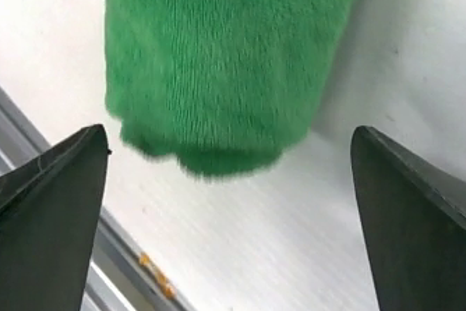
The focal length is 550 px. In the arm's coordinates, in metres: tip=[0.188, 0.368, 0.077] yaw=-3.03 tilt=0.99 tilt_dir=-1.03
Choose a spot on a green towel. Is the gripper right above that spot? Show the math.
Green towel: pixel (226, 16)
Where the gripper would land: (227, 140)
Gap right in the picture ≈ 0.004 m
Gap up in the picture ≈ 0.033 m
Picture right, in the arm's axes = (cos(yaw), sin(yaw)) = (cos(-3.03), sin(-3.03)) = (-0.994, -0.111)
Picture up, in the arm's axes = (-sin(yaw), cos(yaw)) = (0.111, -0.994)
Move = gap right × picture right + gap up × picture up = 0.004 × (-0.994, -0.111) + 0.033 × (0.111, -0.994) = (0.000, -0.033) m
Target = tip + move = (0.188, 0.368) + (0.000, -0.033) = (0.188, 0.335) m
Length of the move = √(0.000² + (-0.033)²) = 0.033 m
Lined up (within 0.02 m)? 0.033 ≥ 0.02, so no
